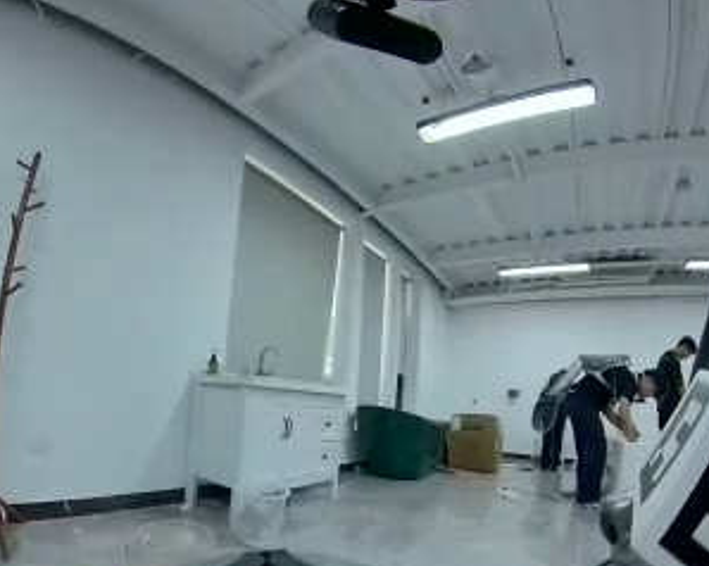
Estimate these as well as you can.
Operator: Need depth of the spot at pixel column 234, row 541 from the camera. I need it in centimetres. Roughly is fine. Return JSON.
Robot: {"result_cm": 128}
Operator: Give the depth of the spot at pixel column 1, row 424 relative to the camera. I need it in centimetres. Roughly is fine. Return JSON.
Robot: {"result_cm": 96}
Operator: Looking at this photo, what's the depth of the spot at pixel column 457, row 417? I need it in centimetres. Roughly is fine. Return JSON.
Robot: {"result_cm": 423}
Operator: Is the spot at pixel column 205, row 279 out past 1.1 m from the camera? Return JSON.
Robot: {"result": true}
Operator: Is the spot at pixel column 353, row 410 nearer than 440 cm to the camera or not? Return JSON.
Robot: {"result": true}
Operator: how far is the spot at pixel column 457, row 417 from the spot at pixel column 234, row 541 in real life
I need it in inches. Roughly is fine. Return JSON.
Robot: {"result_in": 137}
